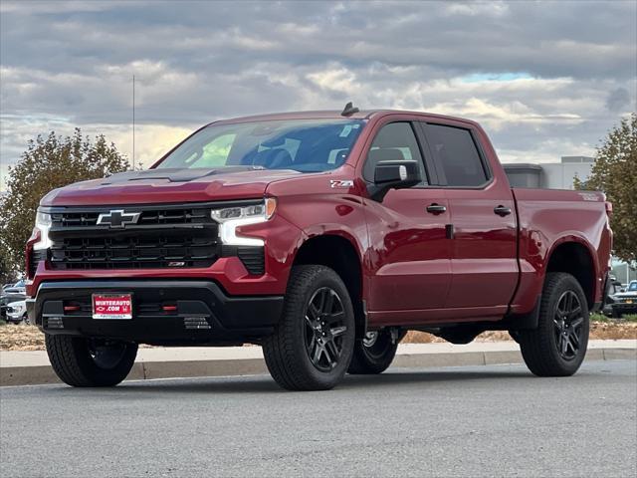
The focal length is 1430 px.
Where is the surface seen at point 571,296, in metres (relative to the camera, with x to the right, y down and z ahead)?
(2.37, 0.54, 13.41)

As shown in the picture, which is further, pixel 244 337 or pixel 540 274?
pixel 540 274

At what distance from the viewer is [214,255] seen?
10125 millimetres

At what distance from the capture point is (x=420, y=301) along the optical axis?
11625 mm

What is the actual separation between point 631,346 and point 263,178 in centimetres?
1170

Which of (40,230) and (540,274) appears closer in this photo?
(40,230)

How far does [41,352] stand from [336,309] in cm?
553

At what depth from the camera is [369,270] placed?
11.0 metres

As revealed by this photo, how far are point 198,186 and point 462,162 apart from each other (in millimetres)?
3188

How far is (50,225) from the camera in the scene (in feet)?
35.4

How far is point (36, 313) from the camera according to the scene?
10.8 m

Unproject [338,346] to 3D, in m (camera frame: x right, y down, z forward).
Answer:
(0.15, 0.81, 10.82)

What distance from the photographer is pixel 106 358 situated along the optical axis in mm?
11852

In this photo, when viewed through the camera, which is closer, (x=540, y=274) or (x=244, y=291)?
(x=244, y=291)

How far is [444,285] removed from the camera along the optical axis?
11.8 metres

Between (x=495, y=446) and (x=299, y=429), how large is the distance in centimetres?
122

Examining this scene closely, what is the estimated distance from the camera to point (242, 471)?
6875 mm

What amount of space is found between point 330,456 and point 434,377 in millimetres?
6452

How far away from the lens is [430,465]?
712 cm

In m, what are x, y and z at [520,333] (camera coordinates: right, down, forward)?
(1.87, 0.87, 13.30)

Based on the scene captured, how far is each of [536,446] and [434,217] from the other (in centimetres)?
397
